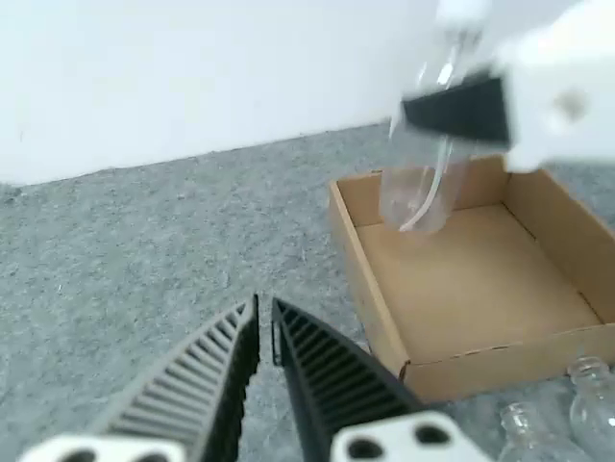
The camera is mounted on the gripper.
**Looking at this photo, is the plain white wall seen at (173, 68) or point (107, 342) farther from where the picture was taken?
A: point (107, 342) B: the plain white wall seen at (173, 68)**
B

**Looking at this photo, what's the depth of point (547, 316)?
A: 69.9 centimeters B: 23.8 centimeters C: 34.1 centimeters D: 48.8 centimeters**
C

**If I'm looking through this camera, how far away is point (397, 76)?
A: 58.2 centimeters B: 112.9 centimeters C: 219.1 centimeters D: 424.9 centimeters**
A

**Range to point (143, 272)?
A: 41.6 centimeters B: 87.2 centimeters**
A

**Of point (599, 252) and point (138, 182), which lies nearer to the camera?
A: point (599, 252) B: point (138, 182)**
A

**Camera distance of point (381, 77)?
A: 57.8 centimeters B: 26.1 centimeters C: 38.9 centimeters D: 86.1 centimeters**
A

